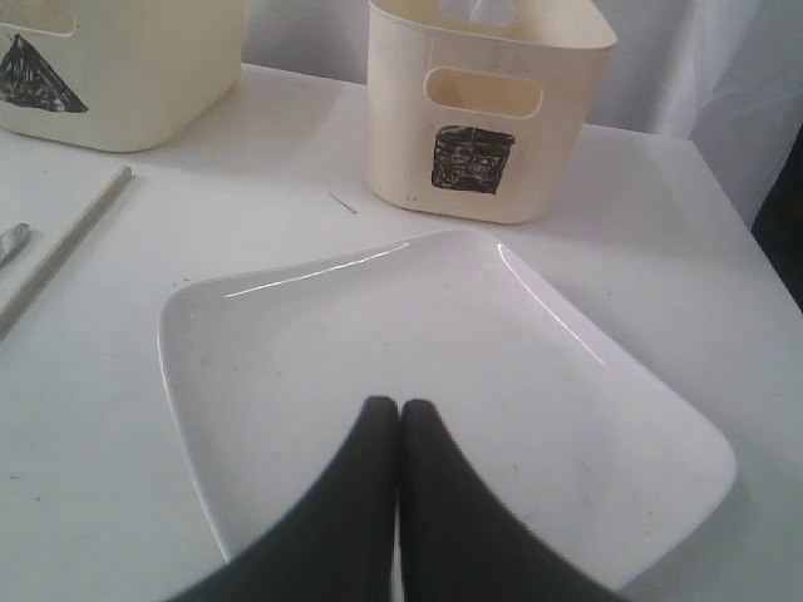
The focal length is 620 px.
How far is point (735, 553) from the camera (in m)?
0.282
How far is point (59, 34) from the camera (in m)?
0.413
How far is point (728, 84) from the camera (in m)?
0.696
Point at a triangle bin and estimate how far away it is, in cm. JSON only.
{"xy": [113, 63], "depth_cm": 43.8}
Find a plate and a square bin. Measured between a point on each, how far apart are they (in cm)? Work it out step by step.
Plate: at (503, 340), depth ≈ 37.7 cm
Square bin: at (484, 114), depth ≈ 39.3 cm
Gap in the image plane ≈ 14.2 cm
Depth gap = 39.3 - 37.7 = 1.6 cm
Distance = sqrt(gap in the image plane^2 + depth gap^2) = sqrt(14.2^2 + 1.6^2) = 14.3 cm
